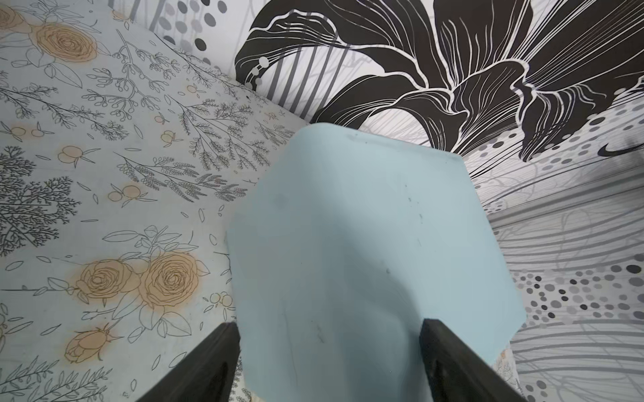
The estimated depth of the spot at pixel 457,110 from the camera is 13.4 inches.
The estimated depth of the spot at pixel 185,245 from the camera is 7.9 inches.
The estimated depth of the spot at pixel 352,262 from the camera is 3.6 inches.
